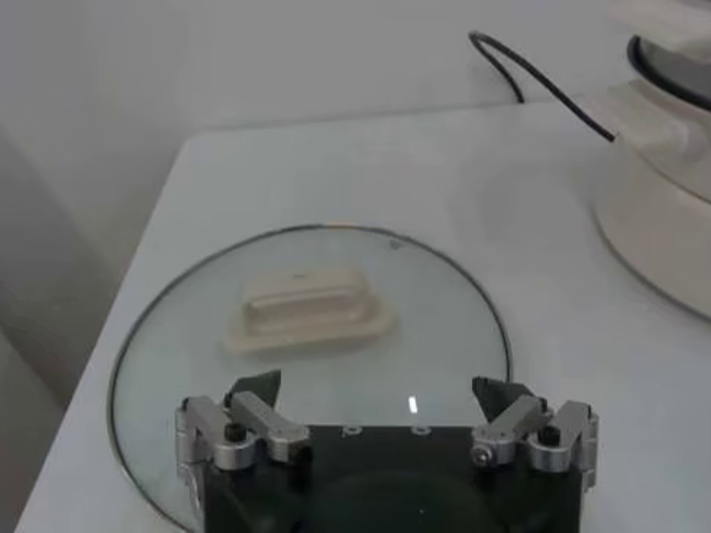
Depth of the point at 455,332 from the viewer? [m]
about 0.347 meters
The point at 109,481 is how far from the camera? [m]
about 0.279 meters
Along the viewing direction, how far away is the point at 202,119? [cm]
about 61.5 centimeters
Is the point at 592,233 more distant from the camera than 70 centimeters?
nope
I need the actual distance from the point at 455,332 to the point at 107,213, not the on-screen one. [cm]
about 56.1 centimeters
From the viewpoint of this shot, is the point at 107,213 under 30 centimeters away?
nope
